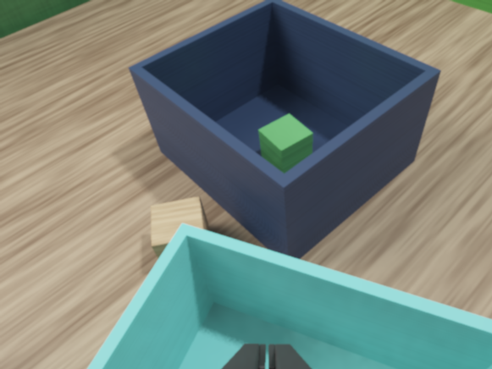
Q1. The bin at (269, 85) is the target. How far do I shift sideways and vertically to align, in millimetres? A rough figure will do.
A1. right 1 millimetre, up 145 millimetres

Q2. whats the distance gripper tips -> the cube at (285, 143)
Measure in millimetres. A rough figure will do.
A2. around 157 millimetres

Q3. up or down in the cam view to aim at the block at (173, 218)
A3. up

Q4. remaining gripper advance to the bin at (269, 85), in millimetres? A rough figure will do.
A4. around 211 millimetres

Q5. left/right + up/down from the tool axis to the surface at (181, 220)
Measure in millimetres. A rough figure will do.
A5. left 49 millimetres, up 40 millimetres

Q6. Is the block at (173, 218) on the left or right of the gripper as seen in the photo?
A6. left

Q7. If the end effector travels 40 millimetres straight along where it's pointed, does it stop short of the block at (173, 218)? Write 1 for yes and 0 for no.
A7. 1

